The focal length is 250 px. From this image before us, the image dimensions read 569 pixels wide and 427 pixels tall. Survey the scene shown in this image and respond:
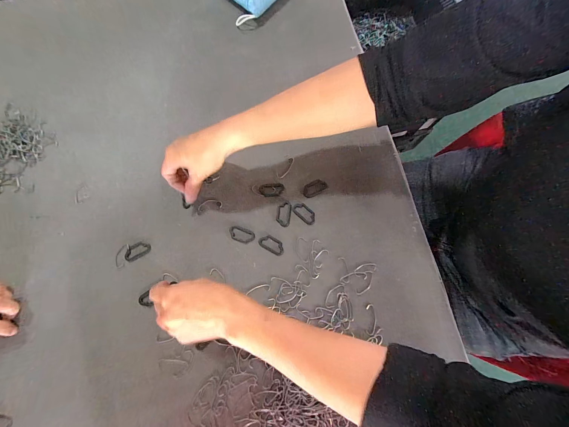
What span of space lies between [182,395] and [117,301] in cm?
15.7

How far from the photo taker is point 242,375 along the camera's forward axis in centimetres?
33.4

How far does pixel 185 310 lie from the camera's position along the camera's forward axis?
10.48 inches

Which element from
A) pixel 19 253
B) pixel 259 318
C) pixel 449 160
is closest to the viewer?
pixel 259 318

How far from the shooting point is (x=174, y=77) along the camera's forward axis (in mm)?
432

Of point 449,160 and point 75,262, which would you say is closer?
point 75,262

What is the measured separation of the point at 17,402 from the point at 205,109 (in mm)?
500

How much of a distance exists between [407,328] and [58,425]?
18.89 inches

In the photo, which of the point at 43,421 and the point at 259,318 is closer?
the point at 259,318

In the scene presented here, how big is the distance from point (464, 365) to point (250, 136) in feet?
1.066

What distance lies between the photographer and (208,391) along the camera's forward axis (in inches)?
13.05

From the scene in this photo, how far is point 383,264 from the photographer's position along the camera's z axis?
359 millimetres

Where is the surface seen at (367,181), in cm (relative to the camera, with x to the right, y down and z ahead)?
(12.9, -5.0, 38.8)

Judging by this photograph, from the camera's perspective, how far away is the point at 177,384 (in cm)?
33.6

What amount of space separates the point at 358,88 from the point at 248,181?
198 millimetres

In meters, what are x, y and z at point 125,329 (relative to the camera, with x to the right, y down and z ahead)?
(-0.222, 0.162, 0.350)

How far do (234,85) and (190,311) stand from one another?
367 mm

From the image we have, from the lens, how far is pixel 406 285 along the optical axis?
351 millimetres

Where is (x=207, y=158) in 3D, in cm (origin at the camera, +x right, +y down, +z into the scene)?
(-9.9, -7.0, 32.0)

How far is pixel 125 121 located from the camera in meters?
0.416

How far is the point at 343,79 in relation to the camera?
0.921 feet

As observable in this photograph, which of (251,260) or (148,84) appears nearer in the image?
(251,260)

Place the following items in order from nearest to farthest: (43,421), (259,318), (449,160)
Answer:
(259,318), (43,421), (449,160)
